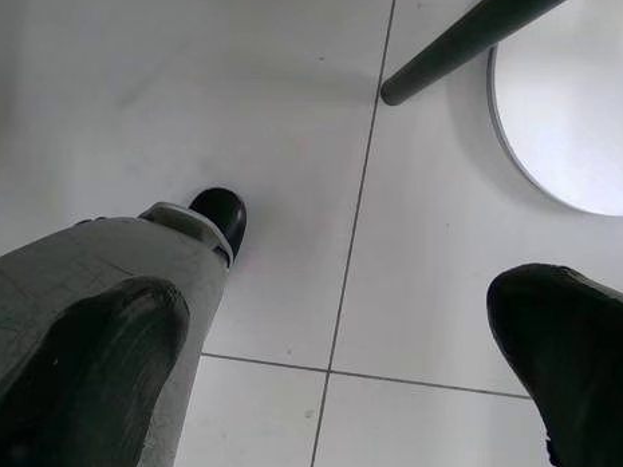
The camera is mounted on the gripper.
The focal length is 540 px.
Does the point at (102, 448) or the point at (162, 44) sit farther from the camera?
The point at (162, 44)

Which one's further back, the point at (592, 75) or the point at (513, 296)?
The point at (592, 75)

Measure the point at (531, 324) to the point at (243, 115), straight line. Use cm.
51.8 centimeters

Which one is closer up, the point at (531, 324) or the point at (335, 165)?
The point at (531, 324)

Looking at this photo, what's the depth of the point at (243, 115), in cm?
57.8 centimeters

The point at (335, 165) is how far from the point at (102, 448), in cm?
53.6 centimeters

